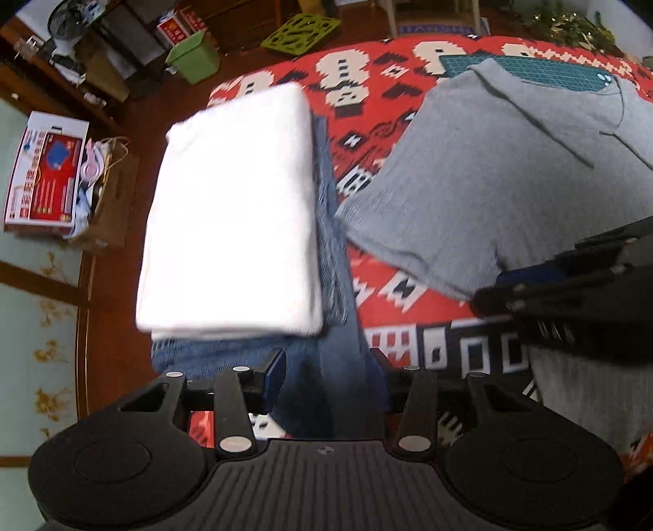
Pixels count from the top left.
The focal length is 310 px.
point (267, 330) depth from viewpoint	180 mm
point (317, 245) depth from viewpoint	222 mm
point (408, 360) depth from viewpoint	212 mm
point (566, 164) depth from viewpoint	205 mm
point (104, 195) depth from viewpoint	955 mm
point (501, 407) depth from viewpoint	75 mm
